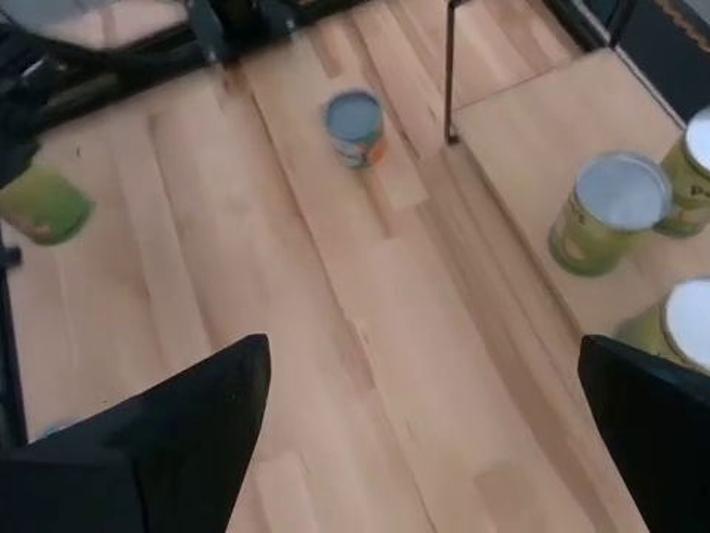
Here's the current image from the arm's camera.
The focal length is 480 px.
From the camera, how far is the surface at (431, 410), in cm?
44.2 centimetres
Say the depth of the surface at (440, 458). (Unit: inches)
16.7 inches
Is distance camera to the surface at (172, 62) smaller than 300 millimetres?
no
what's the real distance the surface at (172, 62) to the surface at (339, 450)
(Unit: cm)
51.8 centimetres
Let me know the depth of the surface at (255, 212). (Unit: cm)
55.3 centimetres
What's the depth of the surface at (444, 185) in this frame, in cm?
52.9 centimetres
